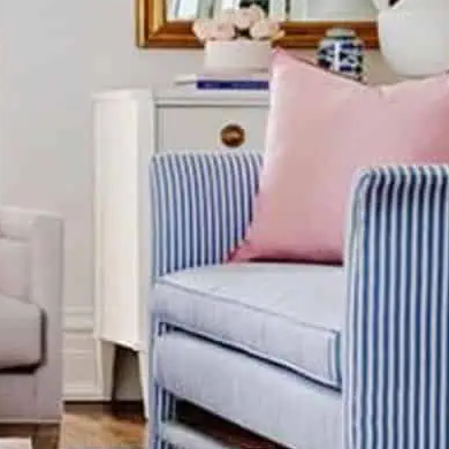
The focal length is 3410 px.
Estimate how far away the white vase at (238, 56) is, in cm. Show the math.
Endpoints: (203, 55), (272, 57)
Actual size ≈ 17.0 cm
Apparent size = √((272 − 203)² + (57 − 55)²) = 69 px
Depth = focal length × actual size / apparent size = 3410 × 17.0 / 69 = 840.1 cm
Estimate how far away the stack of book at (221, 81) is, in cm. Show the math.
Endpoints: (174, 82), (269, 83)
Actual size ≈ 22.9 cm
Apparent size = √((269 − 174)² + (83 − 82)²) = 95 px
Depth = focal length × actual size / apparent size = 3410 × 22.9 / 95 = 822.0 cm
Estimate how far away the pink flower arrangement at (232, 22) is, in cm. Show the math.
Endpoints: (192, 26), (283, 22)
Actual size ≈ 22.7 cm
Apparent size = √((283 − 192)² + (26 − 22)²) = 91 px
Depth = focal length × actual size / apparent size = 3410 × 22.7 / 91 = 850.6 cm
